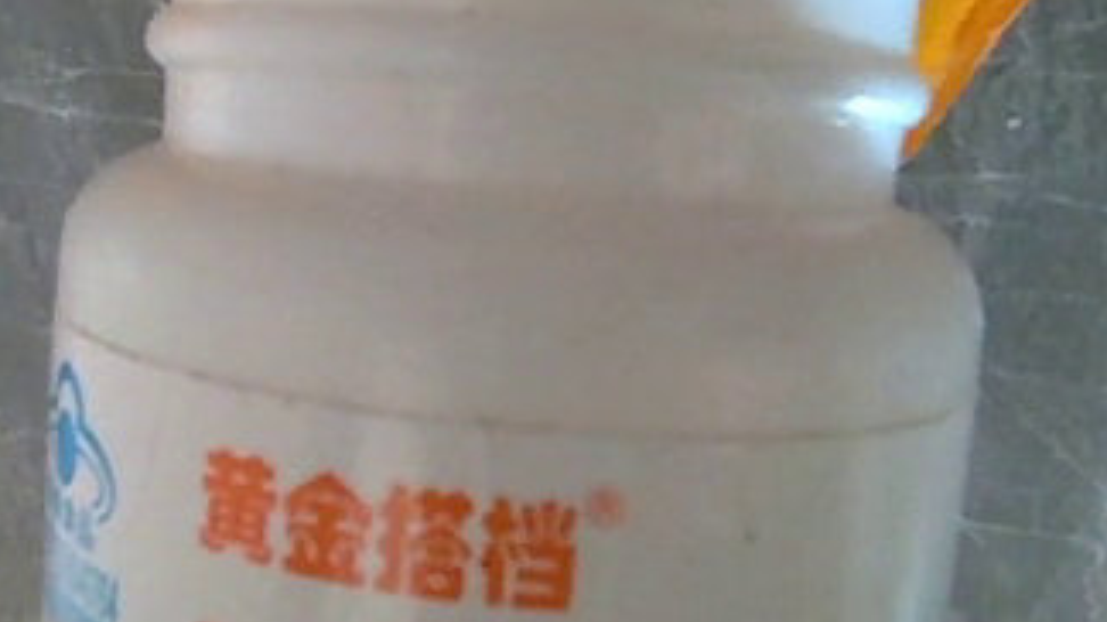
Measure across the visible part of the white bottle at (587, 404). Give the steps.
Actual size ~ 4.1 cm
Endpoints: (57, 383), (965, 420)
Apparent size = sqrt((965 - 57)**2 + (420 - 383)**2) = 909 px
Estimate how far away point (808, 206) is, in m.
0.057
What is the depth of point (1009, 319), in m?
0.113
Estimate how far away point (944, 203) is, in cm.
10.9
